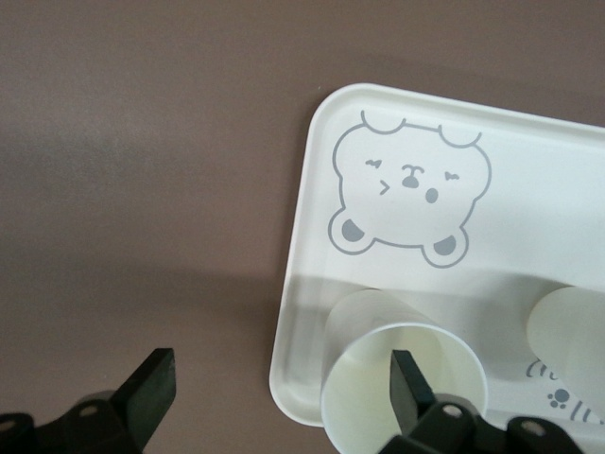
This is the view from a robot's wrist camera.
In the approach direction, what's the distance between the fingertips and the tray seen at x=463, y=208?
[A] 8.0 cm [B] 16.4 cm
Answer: A
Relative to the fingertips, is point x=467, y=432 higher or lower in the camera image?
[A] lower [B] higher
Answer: A
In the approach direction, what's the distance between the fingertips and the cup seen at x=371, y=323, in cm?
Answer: 1.2 cm.
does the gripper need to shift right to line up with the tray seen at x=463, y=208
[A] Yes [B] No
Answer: A
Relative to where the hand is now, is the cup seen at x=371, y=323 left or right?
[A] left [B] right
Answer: B
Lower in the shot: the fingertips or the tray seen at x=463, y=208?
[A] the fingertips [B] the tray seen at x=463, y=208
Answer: A
